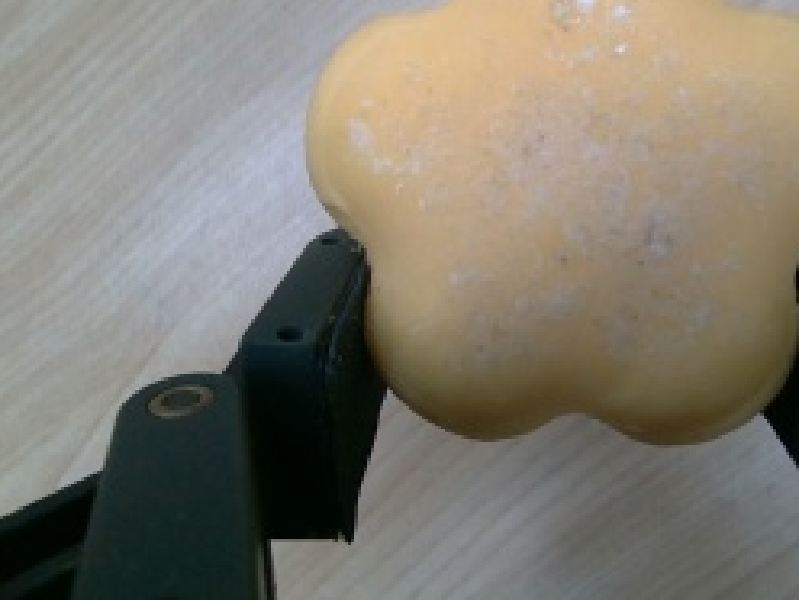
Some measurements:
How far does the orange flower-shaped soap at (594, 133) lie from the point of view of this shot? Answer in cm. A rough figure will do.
Looking through the camera, the orange flower-shaped soap at (594, 133) is about 8 centimeters away.

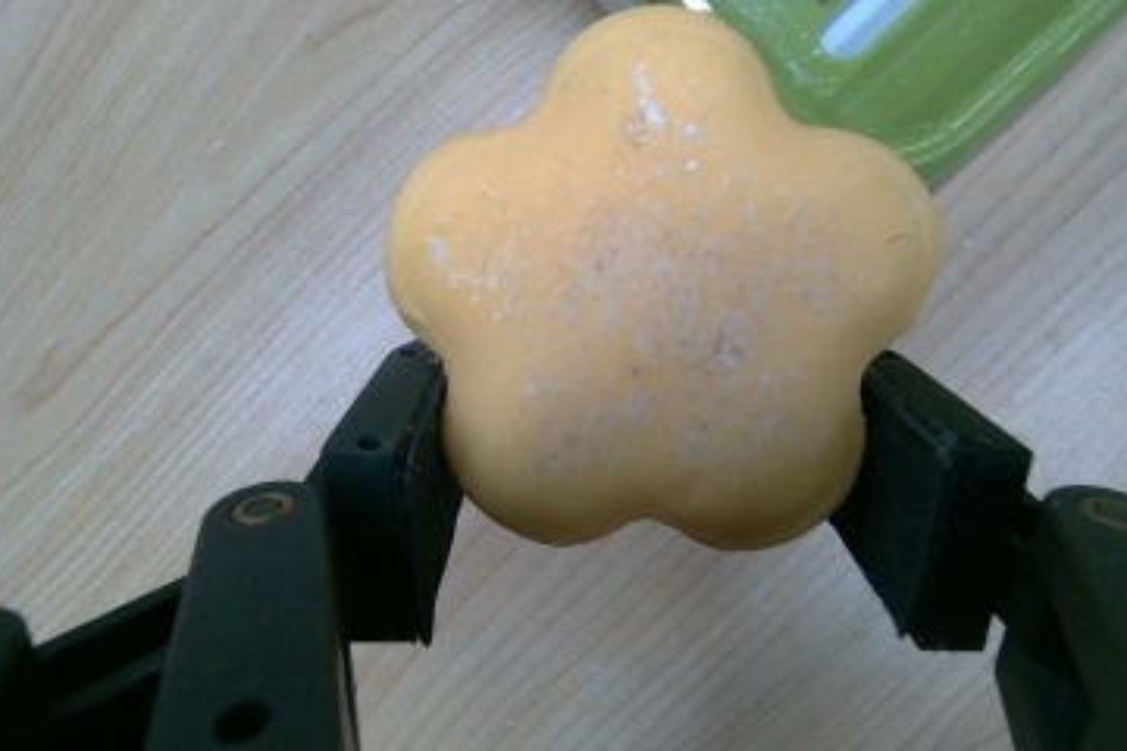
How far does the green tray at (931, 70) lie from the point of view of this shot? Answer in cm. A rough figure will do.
Looking through the camera, the green tray at (931, 70) is about 14 centimeters away.

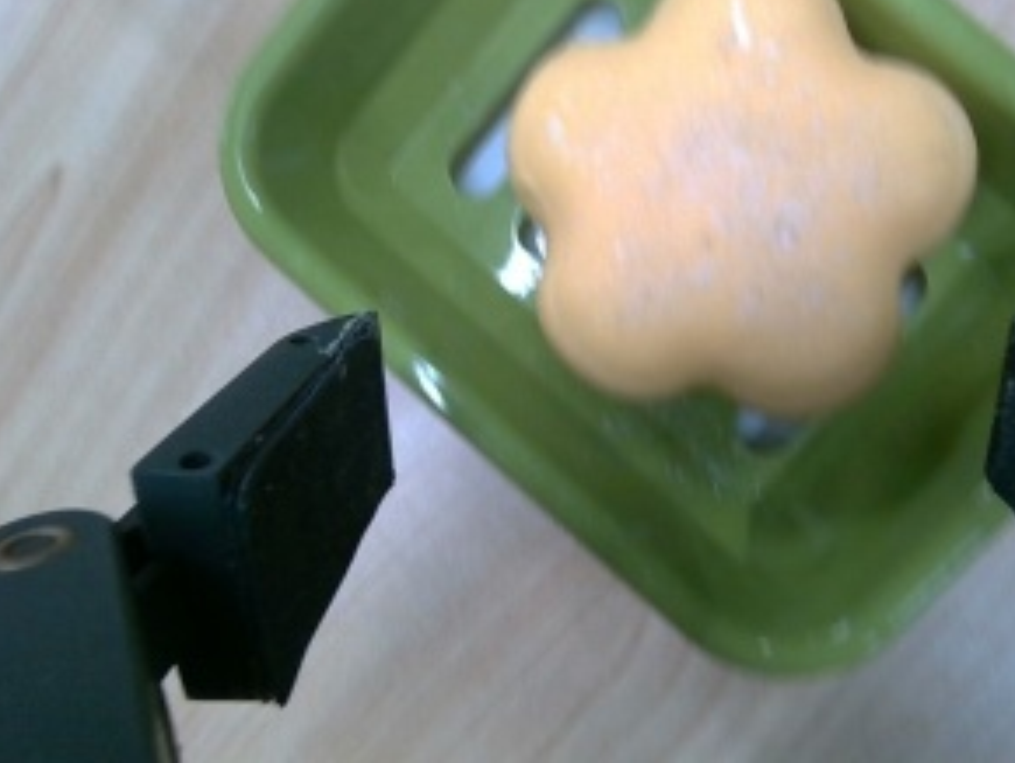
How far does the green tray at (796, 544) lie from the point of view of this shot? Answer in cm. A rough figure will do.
Looking through the camera, the green tray at (796, 544) is about 13 centimeters away.

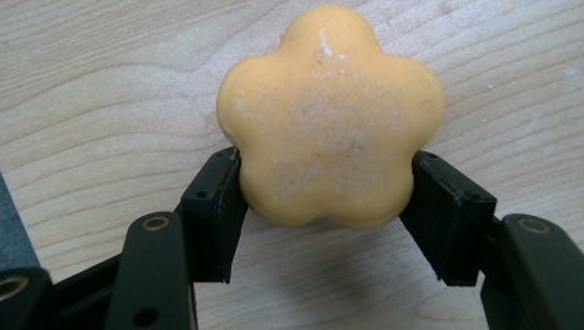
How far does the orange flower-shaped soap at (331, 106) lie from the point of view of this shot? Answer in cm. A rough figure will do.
Looking through the camera, the orange flower-shaped soap at (331, 106) is about 8 centimeters away.

